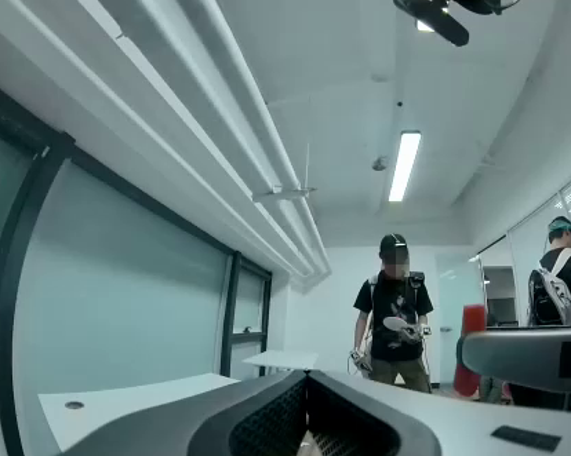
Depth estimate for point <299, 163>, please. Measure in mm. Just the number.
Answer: 3064
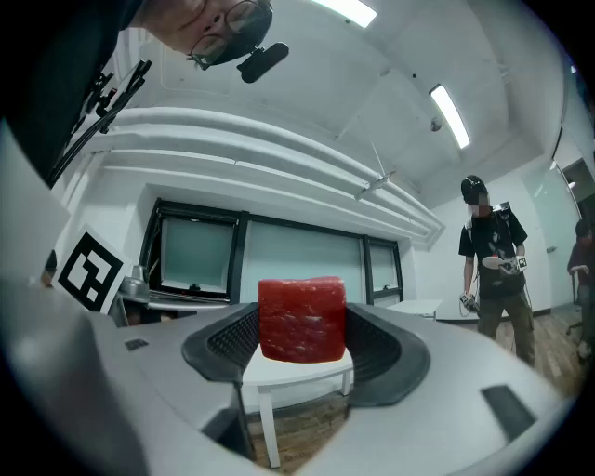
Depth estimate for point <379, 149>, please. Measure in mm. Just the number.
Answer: 2086
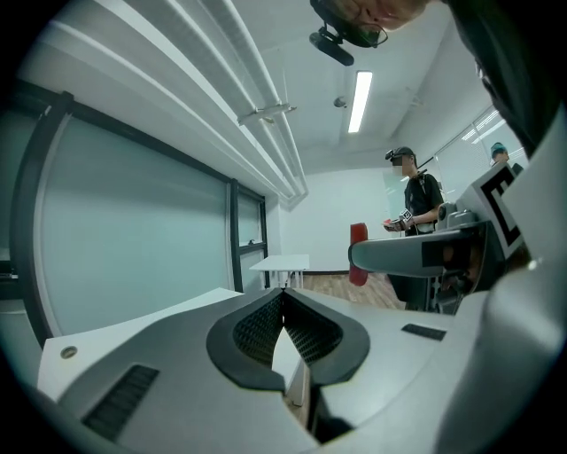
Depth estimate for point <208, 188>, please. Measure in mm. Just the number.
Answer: 1242
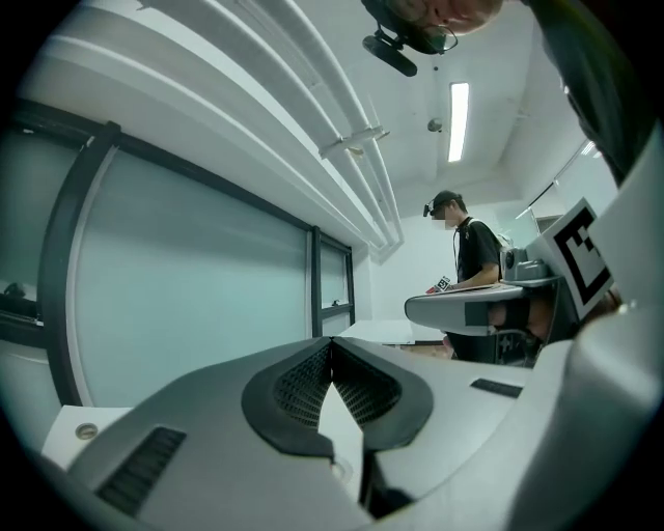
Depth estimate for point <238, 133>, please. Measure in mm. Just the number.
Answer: 559
